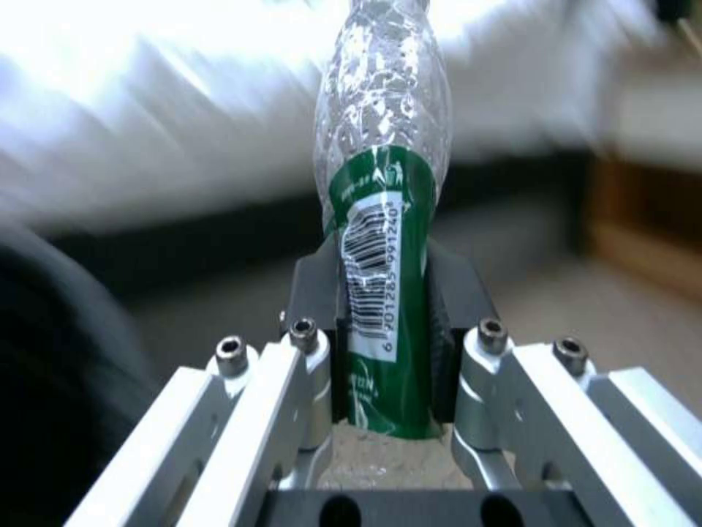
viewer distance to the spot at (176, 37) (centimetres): 45
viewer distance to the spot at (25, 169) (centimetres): 41
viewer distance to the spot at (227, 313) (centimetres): 59
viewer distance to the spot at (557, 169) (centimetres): 82
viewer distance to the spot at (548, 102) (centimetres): 76
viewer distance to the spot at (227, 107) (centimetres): 51
